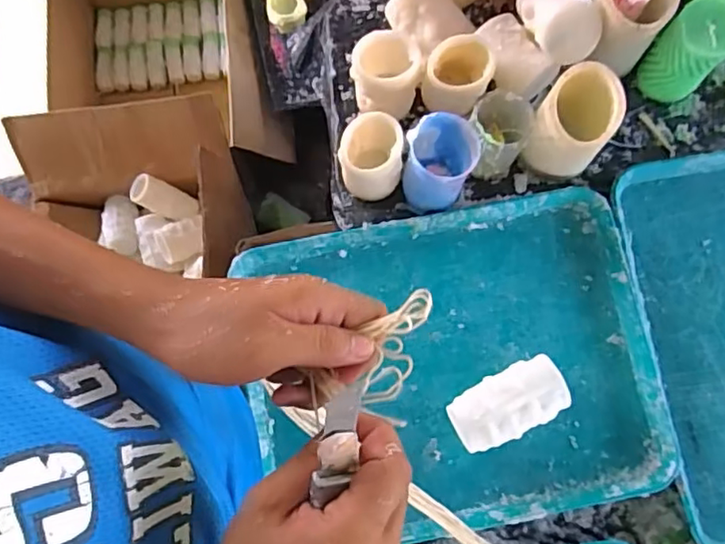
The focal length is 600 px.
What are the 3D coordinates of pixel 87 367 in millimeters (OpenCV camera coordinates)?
(-150, 53, 328)

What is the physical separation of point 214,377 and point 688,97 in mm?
696

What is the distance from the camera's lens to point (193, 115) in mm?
1095

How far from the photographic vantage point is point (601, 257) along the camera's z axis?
0.69 meters

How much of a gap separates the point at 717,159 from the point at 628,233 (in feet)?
0.47

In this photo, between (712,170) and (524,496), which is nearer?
(524,496)

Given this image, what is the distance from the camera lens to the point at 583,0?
0.67 meters

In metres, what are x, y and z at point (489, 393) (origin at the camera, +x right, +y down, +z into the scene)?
(0.132, 0.127, 0.620)

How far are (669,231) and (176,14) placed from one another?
4.042 feet

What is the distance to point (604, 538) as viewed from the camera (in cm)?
62.1

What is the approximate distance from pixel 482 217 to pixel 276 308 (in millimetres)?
440

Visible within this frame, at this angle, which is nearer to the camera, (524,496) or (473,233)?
(524,496)

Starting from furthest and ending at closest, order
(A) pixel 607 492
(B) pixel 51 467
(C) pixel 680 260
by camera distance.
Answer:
(C) pixel 680 260 > (A) pixel 607 492 > (B) pixel 51 467

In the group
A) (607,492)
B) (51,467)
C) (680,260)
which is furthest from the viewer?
(680,260)

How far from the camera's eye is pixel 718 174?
0.72 meters

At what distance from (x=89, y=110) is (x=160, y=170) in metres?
0.15

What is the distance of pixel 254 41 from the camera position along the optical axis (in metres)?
1.32

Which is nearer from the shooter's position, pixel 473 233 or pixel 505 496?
pixel 505 496

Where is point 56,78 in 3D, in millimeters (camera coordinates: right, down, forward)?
(-750, -470, 1521)

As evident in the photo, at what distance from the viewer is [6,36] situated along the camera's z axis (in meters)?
1.47

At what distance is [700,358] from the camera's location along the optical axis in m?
0.67

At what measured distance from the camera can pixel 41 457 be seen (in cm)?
27.3

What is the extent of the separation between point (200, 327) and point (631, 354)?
51.8cm
